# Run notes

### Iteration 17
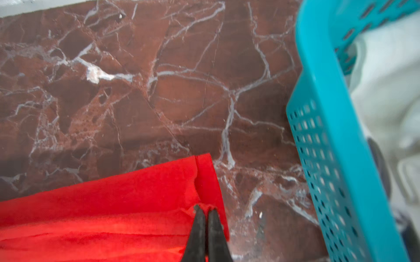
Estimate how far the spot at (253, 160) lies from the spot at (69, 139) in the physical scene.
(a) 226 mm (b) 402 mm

a

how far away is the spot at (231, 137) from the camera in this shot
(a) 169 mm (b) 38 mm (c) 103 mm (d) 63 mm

a

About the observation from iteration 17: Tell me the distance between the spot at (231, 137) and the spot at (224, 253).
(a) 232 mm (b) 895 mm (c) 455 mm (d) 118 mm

d


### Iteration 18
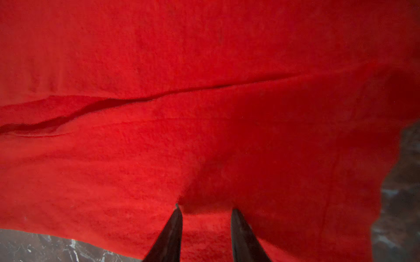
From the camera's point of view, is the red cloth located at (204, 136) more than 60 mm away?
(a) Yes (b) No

a

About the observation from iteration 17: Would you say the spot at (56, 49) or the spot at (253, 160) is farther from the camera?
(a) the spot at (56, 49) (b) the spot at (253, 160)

a

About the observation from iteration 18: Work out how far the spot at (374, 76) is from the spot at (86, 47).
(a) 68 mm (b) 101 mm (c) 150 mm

c

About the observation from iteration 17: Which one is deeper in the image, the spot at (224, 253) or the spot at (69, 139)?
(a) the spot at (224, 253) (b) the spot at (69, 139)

b

